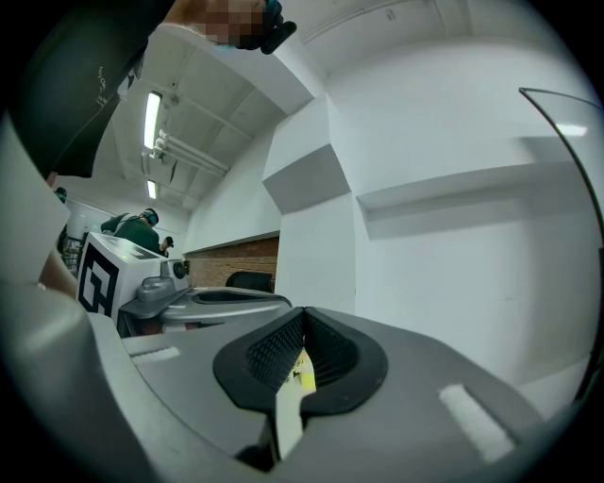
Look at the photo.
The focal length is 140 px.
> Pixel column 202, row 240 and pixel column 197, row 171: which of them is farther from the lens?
pixel column 197, row 171
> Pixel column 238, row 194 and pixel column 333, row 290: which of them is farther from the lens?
pixel column 238, row 194
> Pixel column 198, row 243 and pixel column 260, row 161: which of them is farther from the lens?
pixel column 198, row 243
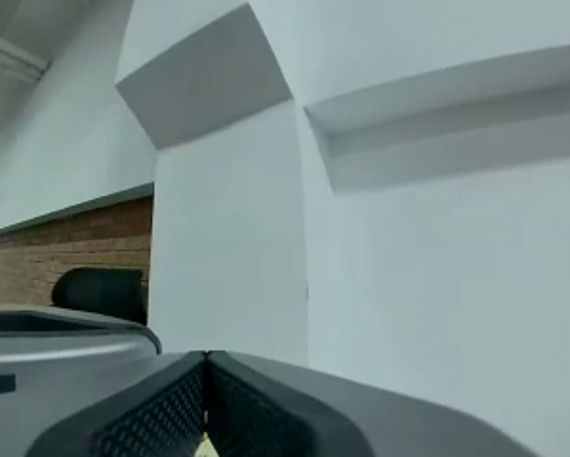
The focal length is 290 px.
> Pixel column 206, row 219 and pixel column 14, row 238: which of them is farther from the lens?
pixel column 14, row 238
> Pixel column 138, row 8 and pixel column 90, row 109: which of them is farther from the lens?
pixel column 90, row 109
